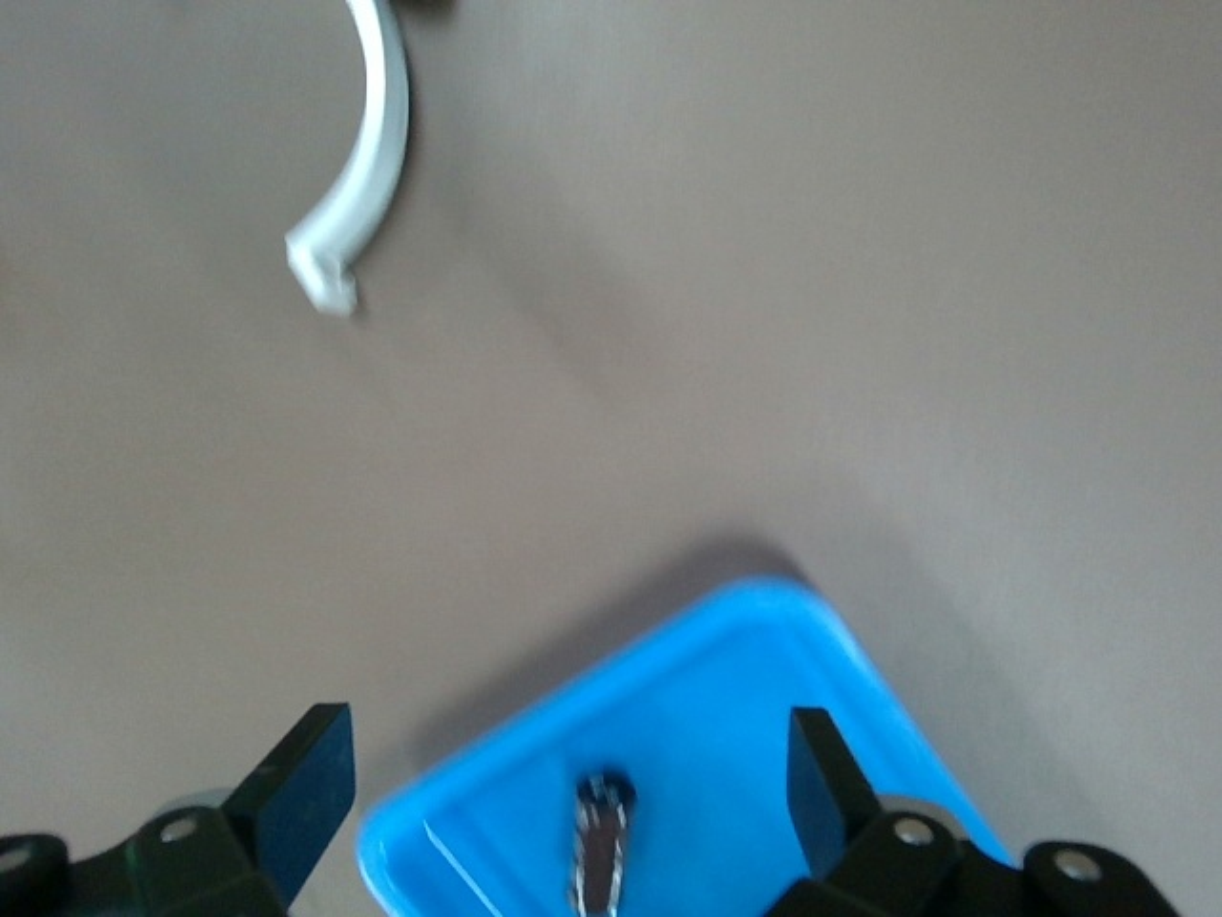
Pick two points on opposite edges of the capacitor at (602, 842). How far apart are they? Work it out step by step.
True span ≈ 2.4 cm
Edges: (575, 841), (626, 844)
Span in the image = √((626 - 575)² + (844 - 841)²) = 51 px
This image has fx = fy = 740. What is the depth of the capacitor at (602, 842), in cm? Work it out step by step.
Distance from the camera = focal length · true span / span in the image = 740 · 2.4 / 51 = 34.8 cm
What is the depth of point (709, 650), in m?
0.343
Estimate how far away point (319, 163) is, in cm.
31.7
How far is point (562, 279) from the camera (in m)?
0.316
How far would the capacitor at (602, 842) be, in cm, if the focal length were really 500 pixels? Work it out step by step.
Distance from the camera = focal length · true span / span in the image = 500 · 2.4 / 51 = 23.5 cm
